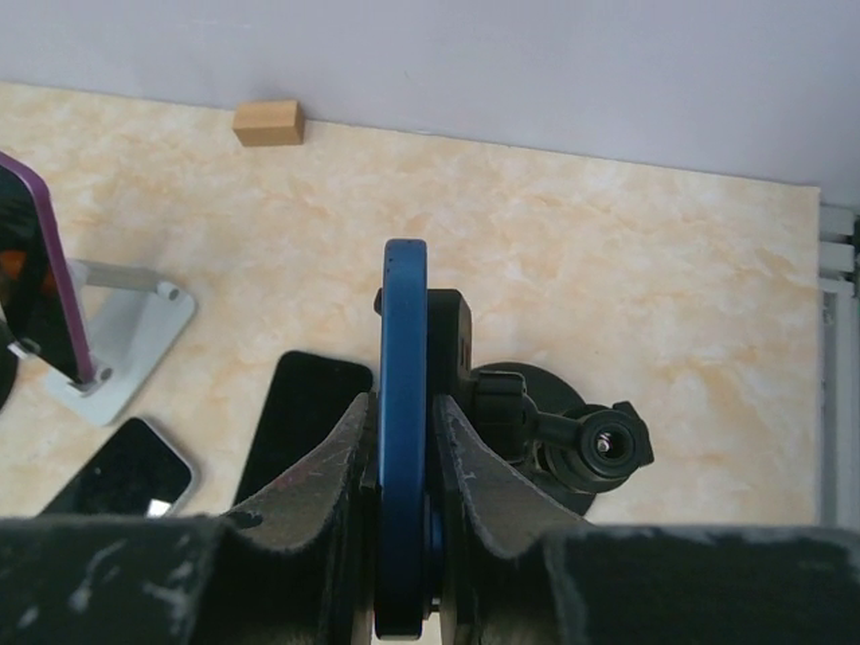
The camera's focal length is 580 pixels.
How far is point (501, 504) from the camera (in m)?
0.080
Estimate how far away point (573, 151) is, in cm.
44.1
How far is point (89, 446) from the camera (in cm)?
39.9
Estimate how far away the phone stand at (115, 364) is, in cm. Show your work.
Real size ~ 11.1 cm
Edges: (104, 425), (135, 267)
Size in the image = sqrt((135 - 104)**2 + (425 - 267)**2) = 161 px
Depth = focal length * real size / size in the image = 580 * 11.1 / 161 = 40.0 cm
